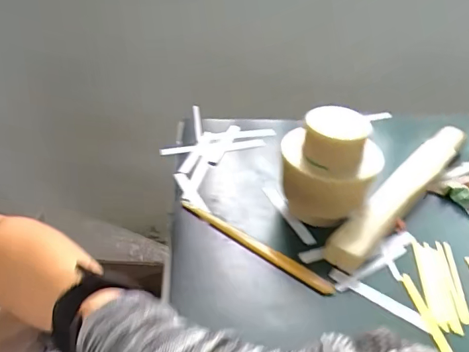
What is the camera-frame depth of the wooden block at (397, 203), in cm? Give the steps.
Opposite edges: (463, 132), (332, 265)
Physical span across the line of sight ≈ 24.7 cm
Span in the image = √((463 - 332)² + (265 - 132)²) = 187 px
Focal length ≈ 440 px
Depth = focal length · physical span / span in the image = 440 · 24.7 / 187 = 58.1 cm
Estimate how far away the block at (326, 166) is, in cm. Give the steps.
Opposite edges: (332, 105), (332, 226)
Physical span across the line of sight ≈ 14.7 cm
Span in the image = 226 - 105 = 121 px
Depth = focal length · physical span / span in the image = 440 · 14.7 / 121 = 53.5 cm
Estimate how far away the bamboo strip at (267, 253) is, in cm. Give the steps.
Opposite edges: (182, 201), (335, 293)
Physical span across the line of sight ≈ 21.2 cm
Span in the image = √((335 - 182)² + (293 - 201)²) = 179 px
Depth = focal length · physical span / span in the image = 440 · 21.2 / 179 = 52.1 cm
